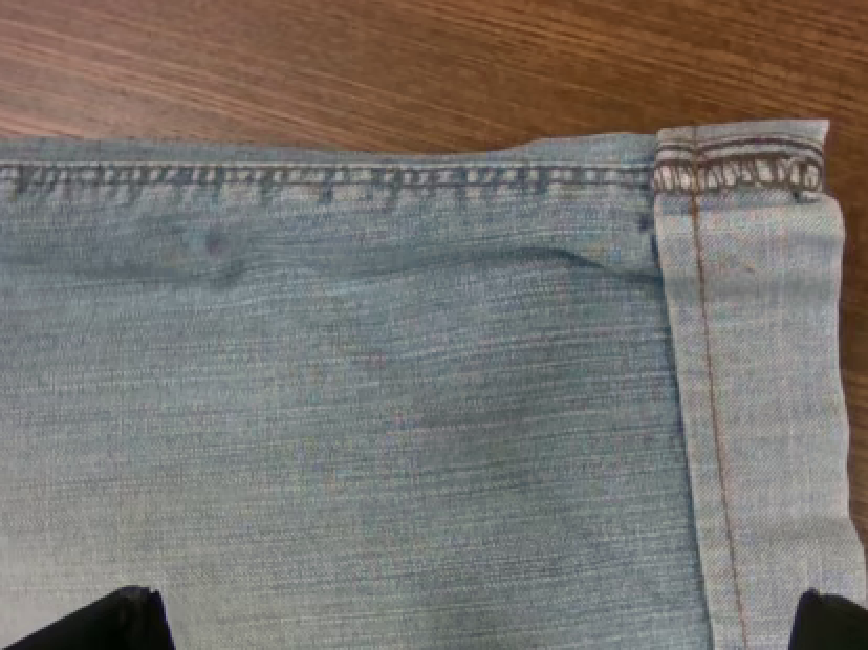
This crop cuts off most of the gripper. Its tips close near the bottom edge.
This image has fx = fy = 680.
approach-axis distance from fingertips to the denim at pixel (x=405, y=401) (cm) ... 7.8
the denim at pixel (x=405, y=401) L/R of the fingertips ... left
